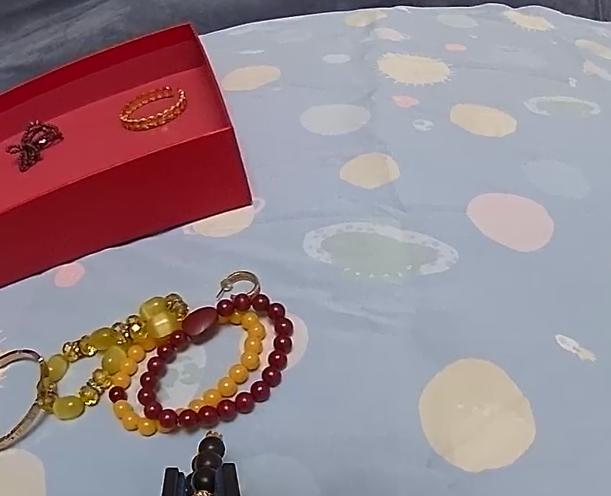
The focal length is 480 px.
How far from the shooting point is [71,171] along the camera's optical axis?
1.091ft

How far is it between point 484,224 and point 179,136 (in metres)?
0.217

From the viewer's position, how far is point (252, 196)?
0.897ft

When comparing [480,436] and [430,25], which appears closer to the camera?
[480,436]

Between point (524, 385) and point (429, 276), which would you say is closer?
point (524, 385)

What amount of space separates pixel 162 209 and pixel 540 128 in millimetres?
259

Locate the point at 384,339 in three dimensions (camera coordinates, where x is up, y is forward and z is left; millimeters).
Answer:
(-36, 195, -33)

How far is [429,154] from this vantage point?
288 mm

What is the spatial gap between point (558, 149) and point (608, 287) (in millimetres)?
119

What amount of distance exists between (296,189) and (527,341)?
0.148 metres

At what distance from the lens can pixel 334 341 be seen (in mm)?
197

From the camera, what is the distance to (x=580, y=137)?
11.72 inches

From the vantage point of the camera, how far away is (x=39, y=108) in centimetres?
40.3

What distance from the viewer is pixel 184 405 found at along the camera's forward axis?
18.1cm

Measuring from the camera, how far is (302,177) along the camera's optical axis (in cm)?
28.1

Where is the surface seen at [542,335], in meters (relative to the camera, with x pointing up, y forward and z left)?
(-0.031, 0.189, -0.105)

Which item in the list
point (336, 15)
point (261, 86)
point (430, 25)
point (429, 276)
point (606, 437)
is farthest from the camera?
point (336, 15)
